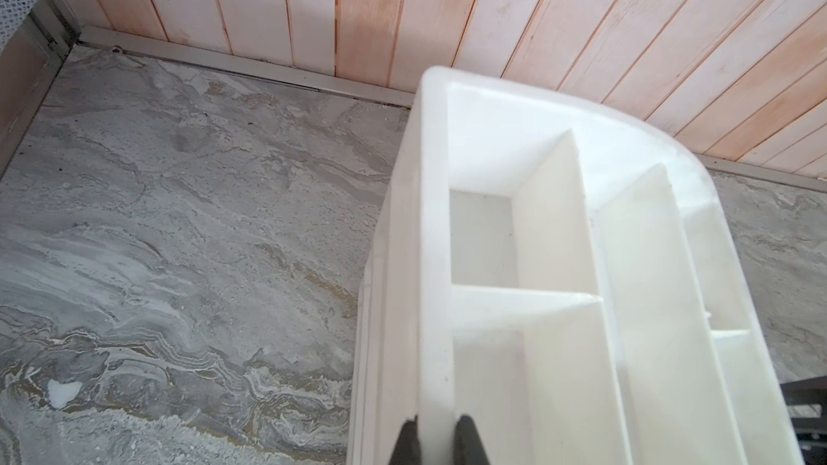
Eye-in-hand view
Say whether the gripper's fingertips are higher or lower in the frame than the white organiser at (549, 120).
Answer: lower
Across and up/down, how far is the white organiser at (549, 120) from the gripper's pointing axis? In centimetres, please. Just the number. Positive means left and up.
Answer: [-4.9, 5.0]
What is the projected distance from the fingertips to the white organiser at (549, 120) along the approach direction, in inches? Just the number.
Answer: 4.1
